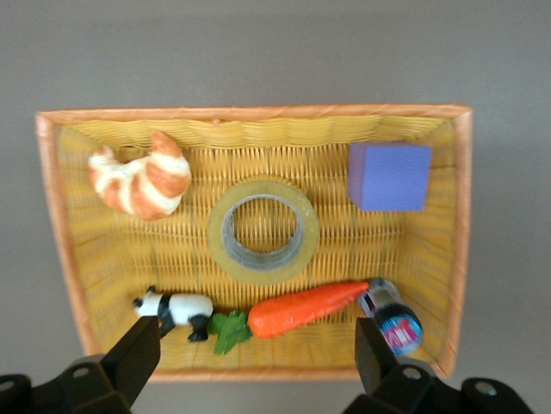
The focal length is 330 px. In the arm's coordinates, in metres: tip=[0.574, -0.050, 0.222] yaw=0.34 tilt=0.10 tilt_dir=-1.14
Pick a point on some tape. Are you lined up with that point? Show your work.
Tape: at (255, 267)
Spot straight below the gripper: (267, 227)
Offset right in the image ≈ -0.013 m
Offset up in the image ≈ -0.034 m
Image right, in the arm's axes = (cos(yaw), sin(yaw)) = (cos(0.34), sin(0.34)) = (0.943, 0.333)
Image up, in the arm's axes = (-sin(yaw), cos(yaw)) = (-0.333, 0.943)
Move = offset right × image right + offset up × image up = -0.013 × (0.943, 0.333) + (-0.034) × (-0.333, 0.943) = (-0.001, -0.036) m
New position = tip + move = (0.574, -0.050) + (-0.001, -0.036) = (0.573, -0.086) m
Distance to move = √((-0.001)² + (-0.036)²) = 0.036 m
Lined up (within 0.02 m)? 0.036 ≥ 0.02, so no
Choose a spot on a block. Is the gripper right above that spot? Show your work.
Block: at (387, 172)
Spot straight below the gripper: (267, 227)
Offset right in the image ≈ 0.114 m
Offset up in the image ≈ 0.066 m
Image right, in the arm's axes = (cos(yaw), sin(yaw)) = (cos(0.34), sin(0.34)) = (0.943, 0.333)
Image up, in the arm's axes = (-sin(yaw), cos(yaw)) = (-0.333, 0.943)
Move = offset right × image right + offset up × image up = 0.114 × (0.943, 0.333) + 0.066 × (-0.333, 0.943) = (0.086, 0.100) m
New position = tip + move = (0.574, -0.050) + (0.086, 0.100) = (0.660, 0.050) m
Distance to move = √(0.086² + 0.100²) = 0.132 m
Lined up (within 0.02 m)? 0.132 ≥ 0.02, so no
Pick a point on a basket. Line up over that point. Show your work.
Basket: at (115, 254)
Spot straight below the gripper: (267, 227)
Offset right in the image ≈ -0.174 m
Offset up in the image ≈ -0.024 m
Image right, in the arm's axes = (cos(yaw), sin(yaw)) = (cos(0.34), sin(0.34)) = (0.943, 0.333)
Image up, in the arm's axes = (-sin(yaw), cos(yaw)) = (-0.333, 0.943)
Move = offset right × image right + offset up × image up = -0.174 × (0.943, 0.333) + (-0.024) × (-0.333, 0.943) = (-0.156, -0.081) m
New position = tip + move = (0.574, -0.050) + (-0.156, -0.081) = (0.418, -0.131) m
Distance to move = √((-0.156)² + (-0.081)²) = 0.176 m
Lined up before the move (within 0.02 m)? 0.176 ≥ 0.02, so no
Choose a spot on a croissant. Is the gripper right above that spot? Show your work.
Croissant: at (146, 187)
Spot straight below the gripper: (267, 227)
Offset right in the image ≈ -0.115 m
Offset up in the image ≈ 0.056 m
Image right, in the arm's axes = (cos(yaw), sin(yaw)) = (cos(0.34), sin(0.34)) = (0.943, 0.333)
Image up, in the arm's axes = (-sin(yaw), cos(yaw)) = (-0.333, 0.943)
Move = offset right × image right + offset up × image up = -0.115 × (0.943, 0.333) + 0.056 × (-0.333, 0.943) = (-0.127, 0.015) m
New position = tip + move = (0.574, -0.050) + (-0.127, 0.015) = (0.447, -0.035) m
Distance to move = √((-0.127)² + 0.015²) = 0.128 m
Lined up (within 0.02 m)? 0.128 ≥ 0.02, so no
